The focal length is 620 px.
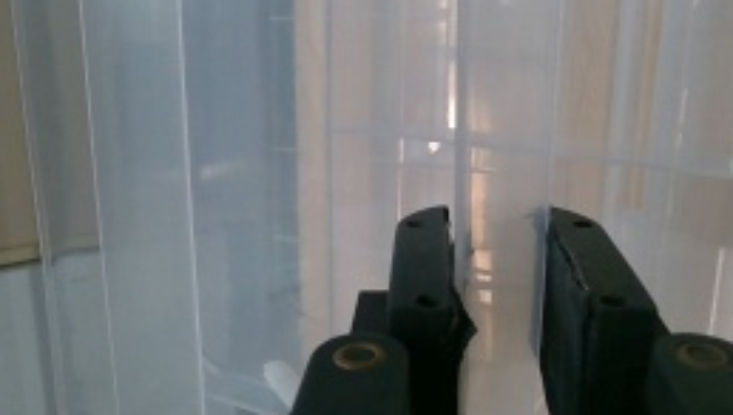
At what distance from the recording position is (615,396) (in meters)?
0.07

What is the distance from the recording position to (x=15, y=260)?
3.912 ft

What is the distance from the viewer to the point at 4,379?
1.18 metres

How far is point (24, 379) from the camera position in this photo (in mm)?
1204

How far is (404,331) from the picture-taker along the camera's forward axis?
7.6cm
